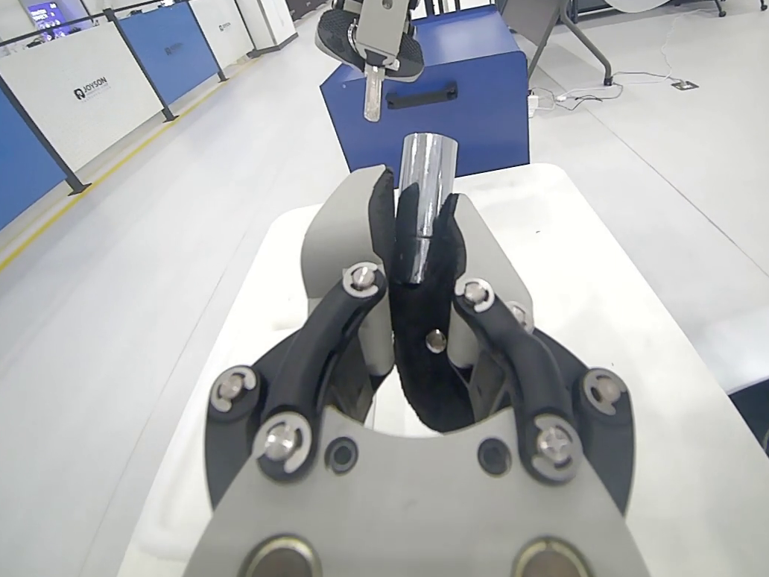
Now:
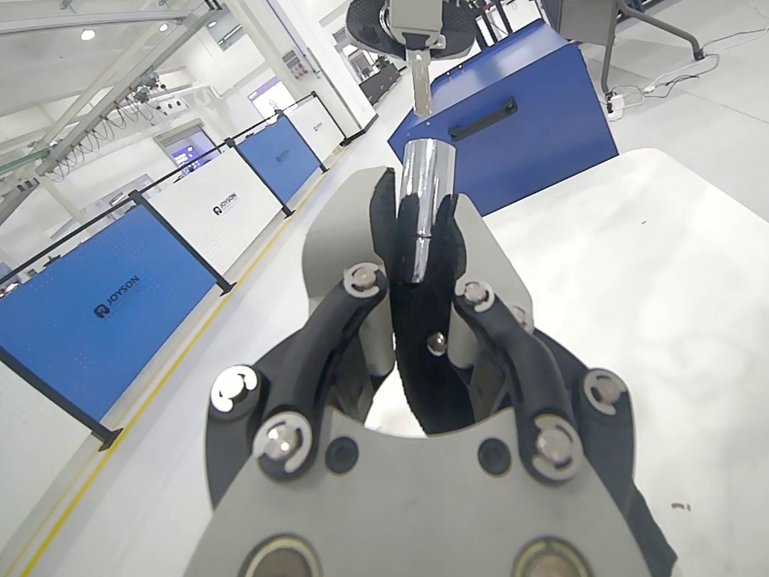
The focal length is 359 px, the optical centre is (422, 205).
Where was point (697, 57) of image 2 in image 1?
[606, 82]
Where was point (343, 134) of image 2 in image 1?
[253, 44]
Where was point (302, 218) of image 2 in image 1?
[186, 126]
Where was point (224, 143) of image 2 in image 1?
[102, 14]
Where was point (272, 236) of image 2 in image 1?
[145, 139]
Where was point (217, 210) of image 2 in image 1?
[79, 93]
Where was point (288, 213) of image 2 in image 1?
[170, 117]
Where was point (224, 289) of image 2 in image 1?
[74, 189]
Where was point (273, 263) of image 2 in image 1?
[143, 170]
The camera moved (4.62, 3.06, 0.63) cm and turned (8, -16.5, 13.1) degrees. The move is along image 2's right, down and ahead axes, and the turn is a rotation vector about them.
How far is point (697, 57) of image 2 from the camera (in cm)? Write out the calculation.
Match in image 1: (606, 82)
Lens distortion: too large to triangulate
Depth by eye ≈ 207.7 cm
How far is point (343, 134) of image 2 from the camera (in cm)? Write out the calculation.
Match in image 1: (253, 44)
Lens distortion: small
Corrected for the turn = (253, 44) rotated by (-8, 16.5, -13.1) degrees = (349, 138)
Parallax in x = 349 − 343 = 6 px, too small to triangulate
Depth by eye ≈ 668.8 cm
